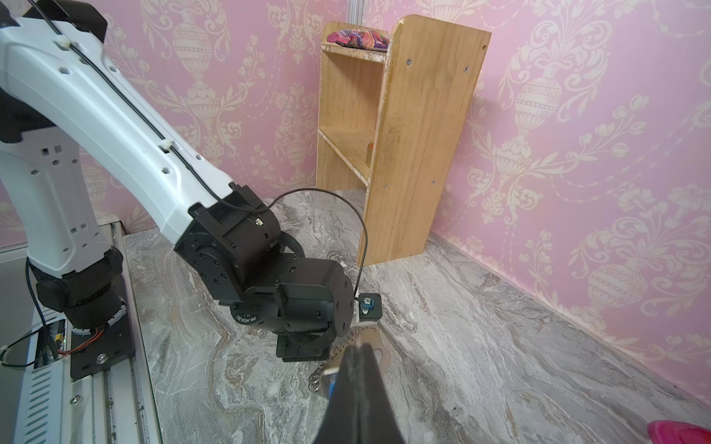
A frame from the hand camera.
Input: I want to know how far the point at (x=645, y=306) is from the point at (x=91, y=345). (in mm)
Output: Estimated: 987 mm.
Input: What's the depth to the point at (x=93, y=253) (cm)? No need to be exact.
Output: 36 cm or so.
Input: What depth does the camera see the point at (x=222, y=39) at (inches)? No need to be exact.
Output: I'd estimate 25 in.
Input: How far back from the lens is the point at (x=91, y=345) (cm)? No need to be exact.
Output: 39 cm, roughly.
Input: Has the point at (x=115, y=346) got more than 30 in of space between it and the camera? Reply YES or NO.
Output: NO
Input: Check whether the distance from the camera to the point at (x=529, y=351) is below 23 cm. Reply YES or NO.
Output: NO
